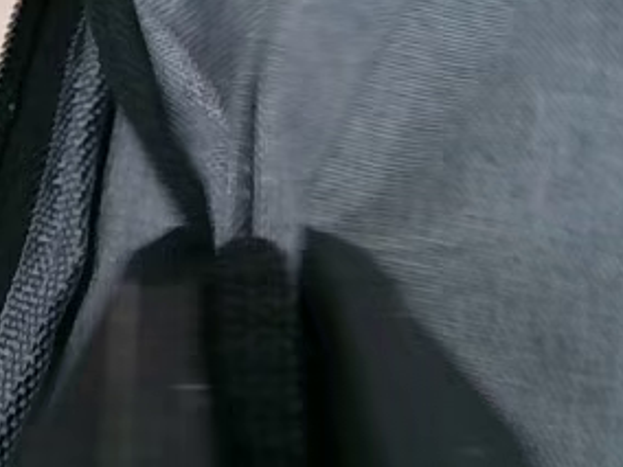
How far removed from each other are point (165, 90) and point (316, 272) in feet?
0.100

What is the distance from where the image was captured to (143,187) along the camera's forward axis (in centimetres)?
9.9

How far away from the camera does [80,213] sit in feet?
0.326

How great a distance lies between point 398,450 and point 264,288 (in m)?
0.022

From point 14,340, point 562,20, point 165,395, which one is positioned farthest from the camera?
point 562,20

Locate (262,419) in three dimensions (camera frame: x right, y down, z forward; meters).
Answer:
(-0.004, 0.016, 0.075)

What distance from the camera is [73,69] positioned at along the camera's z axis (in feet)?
0.351

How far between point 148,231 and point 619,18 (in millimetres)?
79

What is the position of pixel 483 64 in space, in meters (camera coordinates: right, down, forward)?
(0.023, -0.023, 0.123)

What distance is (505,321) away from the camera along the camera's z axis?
11.2cm

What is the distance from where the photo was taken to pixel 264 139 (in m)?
0.102

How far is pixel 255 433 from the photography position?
7.4cm

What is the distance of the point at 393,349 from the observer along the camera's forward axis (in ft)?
0.254

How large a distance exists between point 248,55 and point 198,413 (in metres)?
0.054

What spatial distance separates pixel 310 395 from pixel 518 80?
0.066m

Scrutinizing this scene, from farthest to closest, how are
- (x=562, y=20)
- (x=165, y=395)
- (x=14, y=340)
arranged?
(x=562, y=20) → (x=14, y=340) → (x=165, y=395)

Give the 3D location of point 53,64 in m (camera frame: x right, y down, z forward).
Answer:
(-0.034, -0.022, 0.108)

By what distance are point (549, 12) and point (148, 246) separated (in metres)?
0.071

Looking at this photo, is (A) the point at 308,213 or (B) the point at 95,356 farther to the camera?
(A) the point at 308,213

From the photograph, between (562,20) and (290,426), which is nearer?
(290,426)

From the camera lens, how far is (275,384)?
3.01 inches

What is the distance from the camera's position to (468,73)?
0.122 metres
